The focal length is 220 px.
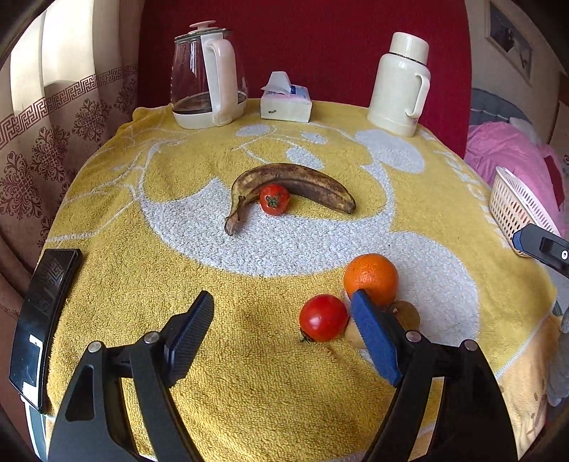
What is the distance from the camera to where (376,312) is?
87mm

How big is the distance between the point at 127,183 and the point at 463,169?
1.933 feet

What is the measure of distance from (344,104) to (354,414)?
0.58 metres

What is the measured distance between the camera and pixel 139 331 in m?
0.12

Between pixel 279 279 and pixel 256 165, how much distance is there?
15.5 cm

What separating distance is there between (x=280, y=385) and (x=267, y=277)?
7.7cm

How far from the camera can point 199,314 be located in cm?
9.2

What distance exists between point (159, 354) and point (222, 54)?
1.083ft

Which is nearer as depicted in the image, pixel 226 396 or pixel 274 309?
pixel 226 396

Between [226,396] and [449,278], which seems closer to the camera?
[226,396]

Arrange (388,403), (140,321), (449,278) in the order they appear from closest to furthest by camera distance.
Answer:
(388,403)
(140,321)
(449,278)

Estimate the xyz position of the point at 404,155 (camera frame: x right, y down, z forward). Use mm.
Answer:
(210, -136, 315)

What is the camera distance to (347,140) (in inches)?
12.55

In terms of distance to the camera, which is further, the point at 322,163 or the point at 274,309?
the point at 322,163

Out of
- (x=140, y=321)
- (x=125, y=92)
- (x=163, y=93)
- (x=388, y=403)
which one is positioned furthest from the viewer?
(x=163, y=93)

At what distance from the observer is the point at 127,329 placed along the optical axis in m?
0.11

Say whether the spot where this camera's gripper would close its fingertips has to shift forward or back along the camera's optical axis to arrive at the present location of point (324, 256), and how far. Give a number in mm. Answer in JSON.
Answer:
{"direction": "forward", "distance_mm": 43}

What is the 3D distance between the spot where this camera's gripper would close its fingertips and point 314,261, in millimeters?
49

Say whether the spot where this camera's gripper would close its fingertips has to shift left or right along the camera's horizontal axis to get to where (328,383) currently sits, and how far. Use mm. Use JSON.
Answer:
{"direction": "right", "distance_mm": 27}

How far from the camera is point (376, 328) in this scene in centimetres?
7.8

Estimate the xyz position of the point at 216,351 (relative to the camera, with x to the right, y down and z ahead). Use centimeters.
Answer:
(-4.0, 7.1, 11.5)

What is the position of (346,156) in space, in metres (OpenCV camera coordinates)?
(0.090, -0.109, 0.284)

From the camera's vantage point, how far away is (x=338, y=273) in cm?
16.3

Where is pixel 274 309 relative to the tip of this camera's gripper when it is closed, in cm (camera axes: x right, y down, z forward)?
(-0.5, 1.5, 1.0)

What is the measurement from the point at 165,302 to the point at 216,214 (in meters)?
0.09

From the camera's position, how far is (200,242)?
174 mm

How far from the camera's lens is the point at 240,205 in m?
0.19
